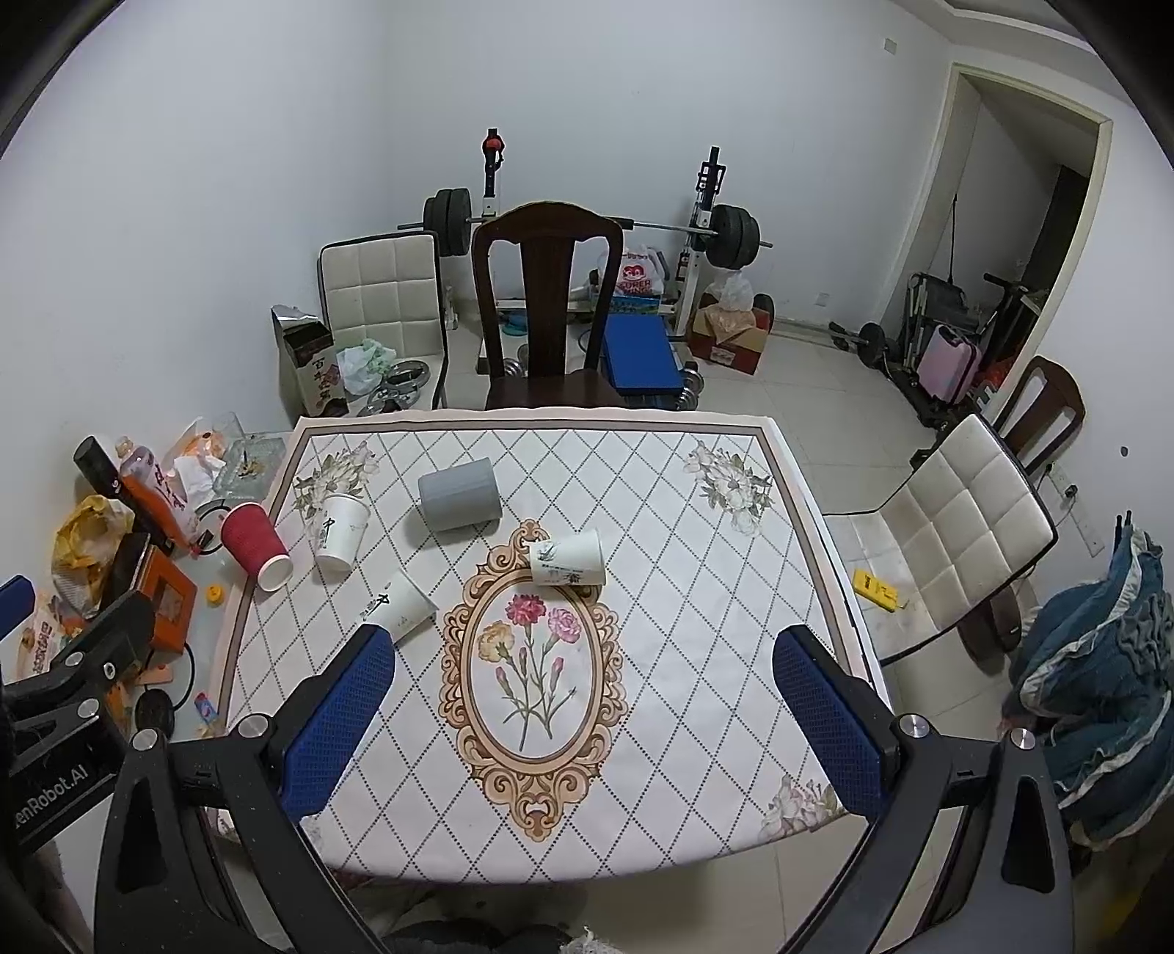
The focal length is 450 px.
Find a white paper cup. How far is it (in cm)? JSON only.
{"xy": [569, 561], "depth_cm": 51.8}
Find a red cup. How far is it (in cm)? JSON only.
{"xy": [250, 538], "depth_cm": 47.7}
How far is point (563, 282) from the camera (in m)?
1.158
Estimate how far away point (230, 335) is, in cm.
74.1
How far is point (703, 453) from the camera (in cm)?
72.6
